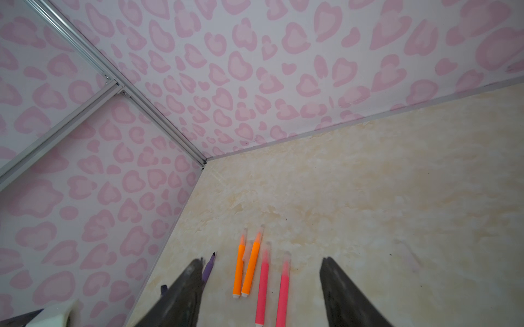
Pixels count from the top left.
What is the fingertip distance to the pink-red pen at (x=266, y=247)? Round it. Answer: 33 centimeters.
how far r the fingers from the purple pen at (x=208, y=268)
Round it. Answer: 42 centimeters.
does the pen cap at (x=286, y=262) fall within 70 centimeters of gripper tips Answer: Yes.
Do you know how far the fingertips are from the orange pen at (x=246, y=287)? Round it. Answer: 33 centimeters.
